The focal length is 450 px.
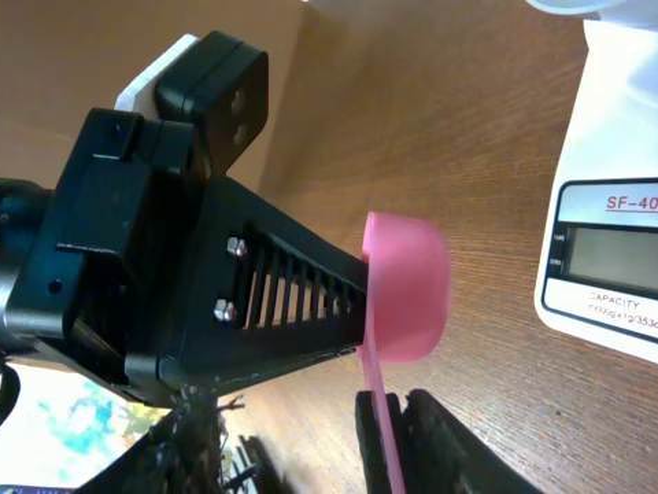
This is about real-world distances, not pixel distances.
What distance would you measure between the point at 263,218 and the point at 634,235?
13.4 centimetres

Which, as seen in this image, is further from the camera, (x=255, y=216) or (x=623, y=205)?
(x=623, y=205)

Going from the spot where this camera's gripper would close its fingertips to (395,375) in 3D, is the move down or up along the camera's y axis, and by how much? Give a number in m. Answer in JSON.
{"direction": "down", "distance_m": 0.055}

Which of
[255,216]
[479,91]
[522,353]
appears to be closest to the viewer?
[255,216]

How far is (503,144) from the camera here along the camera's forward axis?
26.9cm

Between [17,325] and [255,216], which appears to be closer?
[17,325]

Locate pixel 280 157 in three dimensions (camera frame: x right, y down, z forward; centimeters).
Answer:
(-8.8, -16.1, 79.9)

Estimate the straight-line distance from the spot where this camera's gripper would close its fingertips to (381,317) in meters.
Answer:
0.037

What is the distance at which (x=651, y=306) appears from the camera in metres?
0.155

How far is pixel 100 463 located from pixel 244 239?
263.5cm

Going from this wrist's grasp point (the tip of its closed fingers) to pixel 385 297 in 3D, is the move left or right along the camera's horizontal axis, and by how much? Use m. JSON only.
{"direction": "right", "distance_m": 0.019}

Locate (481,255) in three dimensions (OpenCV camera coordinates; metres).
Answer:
(0.089, 0.005, 0.263)

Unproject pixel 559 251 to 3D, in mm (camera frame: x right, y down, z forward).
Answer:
(99, 2, 192)

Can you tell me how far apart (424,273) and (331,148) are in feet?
1.485

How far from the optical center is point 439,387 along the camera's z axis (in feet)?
0.884

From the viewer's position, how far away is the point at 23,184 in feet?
0.450

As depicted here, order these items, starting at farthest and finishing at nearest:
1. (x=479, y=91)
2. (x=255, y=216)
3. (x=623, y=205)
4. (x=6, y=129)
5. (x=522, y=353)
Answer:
(x=6, y=129), (x=479, y=91), (x=522, y=353), (x=623, y=205), (x=255, y=216)

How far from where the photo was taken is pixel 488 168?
0.908ft

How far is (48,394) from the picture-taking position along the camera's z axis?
2078 millimetres

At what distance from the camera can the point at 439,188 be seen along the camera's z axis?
0.320m

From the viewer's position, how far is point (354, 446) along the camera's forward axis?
0.339m

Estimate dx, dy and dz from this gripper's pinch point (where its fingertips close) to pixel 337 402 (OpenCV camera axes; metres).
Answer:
(0.011, 0.099, 0.287)

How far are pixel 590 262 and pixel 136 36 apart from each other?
879 millimetres

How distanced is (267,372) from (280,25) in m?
0.904

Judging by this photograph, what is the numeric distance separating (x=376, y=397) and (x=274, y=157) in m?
0.765

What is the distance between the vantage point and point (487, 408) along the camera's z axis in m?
0.231

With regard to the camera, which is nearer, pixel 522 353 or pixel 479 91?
pixel 522 353
